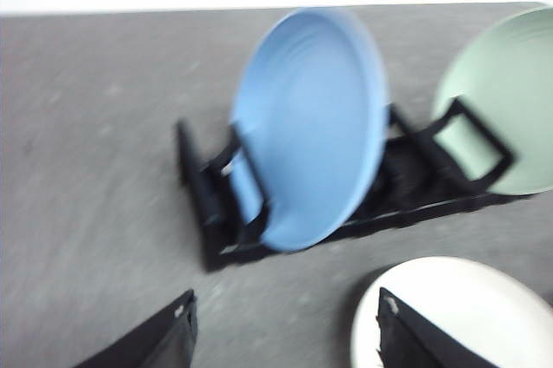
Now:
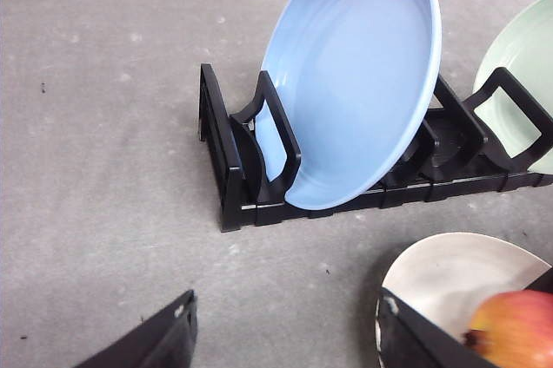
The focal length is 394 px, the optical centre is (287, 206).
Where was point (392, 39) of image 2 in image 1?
[346, 91]
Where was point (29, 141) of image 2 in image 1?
[18, 201]
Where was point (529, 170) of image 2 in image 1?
[489, 191]
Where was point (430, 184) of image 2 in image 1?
[399, 212]
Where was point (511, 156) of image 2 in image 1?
[475, 179]
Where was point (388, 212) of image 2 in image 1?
[360, 242]
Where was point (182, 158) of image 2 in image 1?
[164, 205]
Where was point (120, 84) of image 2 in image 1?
[102, 138]
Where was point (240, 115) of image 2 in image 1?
[217, 161]
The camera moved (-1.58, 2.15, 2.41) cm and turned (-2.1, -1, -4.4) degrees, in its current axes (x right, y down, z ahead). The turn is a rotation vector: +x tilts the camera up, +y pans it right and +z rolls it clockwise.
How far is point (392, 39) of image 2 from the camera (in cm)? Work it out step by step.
In image 1: (346, 91)
Lens distortion: small
Without the rotation = (346, 91) rotated by (2.1, 1, 4.4) degrees = (363, 80)
Disparity in y = 80 - 39 = 41 px
Pixels from centre = 80 - 206 = -126 px
Depth = (focal length × move down - pixels from centre × move ahead) / disparity = (394 × 2.15 - (-126) × 2.41) / 41 = (847.1 - (-303.66)) / 41 = 1150.76 / 41 = 28.1 cm
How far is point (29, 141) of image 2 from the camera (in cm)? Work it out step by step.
In image 1: (18, 201)
Lens distortion: small
Without the rotation = (18, 201) rotated by (2.1, 1, 4.4) degrees = (29, 167)
Disparity in y = 167 - 141 = 26 px
Pixels from centre = 167 - 206 = -39 px
Depth = (focal length × move down - pixels from centre × move ahead) / disparity = (394 × 2.15 - (-39) × 2.41) / 26 = (847.1 - (-93.99)) / 26 = 941.09 / 26 = 36.2 cm
